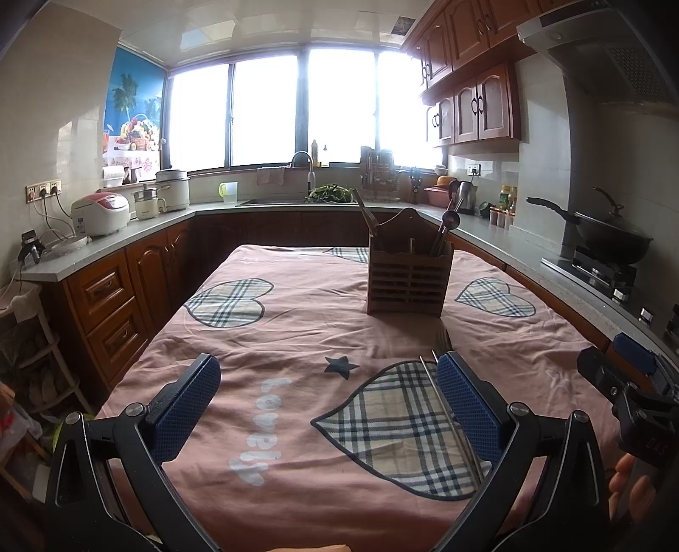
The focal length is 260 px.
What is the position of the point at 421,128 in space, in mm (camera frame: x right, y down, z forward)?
(813, -1295, 1890)

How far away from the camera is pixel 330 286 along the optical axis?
1.845 feet

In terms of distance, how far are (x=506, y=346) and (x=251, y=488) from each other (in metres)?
0.40

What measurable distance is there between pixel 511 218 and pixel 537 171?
32.1 centimetres

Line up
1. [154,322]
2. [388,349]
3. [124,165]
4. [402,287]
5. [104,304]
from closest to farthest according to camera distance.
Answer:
[388,349]
[402,287]
[104,304]
[154,322]
[124,165]

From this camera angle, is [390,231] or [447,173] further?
[447,173]

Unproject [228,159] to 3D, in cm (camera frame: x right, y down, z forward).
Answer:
(-89.1, -108.4, 208.4)

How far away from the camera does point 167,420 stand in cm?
6.3

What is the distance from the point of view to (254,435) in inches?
8.82

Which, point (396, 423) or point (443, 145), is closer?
point (396, 423)

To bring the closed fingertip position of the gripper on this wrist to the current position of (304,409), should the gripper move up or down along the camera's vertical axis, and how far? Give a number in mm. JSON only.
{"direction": "down", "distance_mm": 109}

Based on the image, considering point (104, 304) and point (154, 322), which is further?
point (154, 322)

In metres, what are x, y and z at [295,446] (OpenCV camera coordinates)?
(-0.030, 0.161, 0.215)

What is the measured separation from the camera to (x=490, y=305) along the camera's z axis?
0.48 meters

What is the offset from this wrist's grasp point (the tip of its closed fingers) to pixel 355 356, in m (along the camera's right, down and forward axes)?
(0.040, 0.073, 0.221)

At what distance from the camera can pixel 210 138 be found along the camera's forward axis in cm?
202.0

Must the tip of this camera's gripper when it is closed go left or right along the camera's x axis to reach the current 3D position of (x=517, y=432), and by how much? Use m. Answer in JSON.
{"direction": "right", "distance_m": 0.054}

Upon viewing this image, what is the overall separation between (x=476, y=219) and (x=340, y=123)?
143.6 cm

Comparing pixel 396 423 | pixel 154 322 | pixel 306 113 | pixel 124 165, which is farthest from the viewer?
pixel 306 113

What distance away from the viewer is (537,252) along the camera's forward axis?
0.73 m

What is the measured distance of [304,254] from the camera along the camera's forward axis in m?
0.79

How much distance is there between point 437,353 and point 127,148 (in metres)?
2.35

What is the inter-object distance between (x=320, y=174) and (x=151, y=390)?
1977 mm

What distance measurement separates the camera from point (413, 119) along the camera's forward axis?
6.459 ft

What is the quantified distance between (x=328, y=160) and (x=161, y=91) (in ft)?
6.04

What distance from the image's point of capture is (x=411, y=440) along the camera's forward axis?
0.22 m

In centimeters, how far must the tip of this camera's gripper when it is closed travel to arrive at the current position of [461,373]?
6.8
